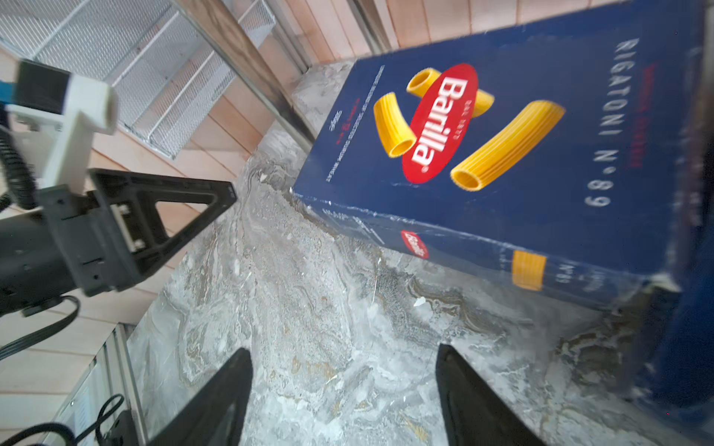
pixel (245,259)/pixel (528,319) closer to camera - pixel (528,319)
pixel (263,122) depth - 661 mm
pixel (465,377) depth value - 75 mm
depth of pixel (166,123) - 405 mm
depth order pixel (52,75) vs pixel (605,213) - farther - pixel (52,75)
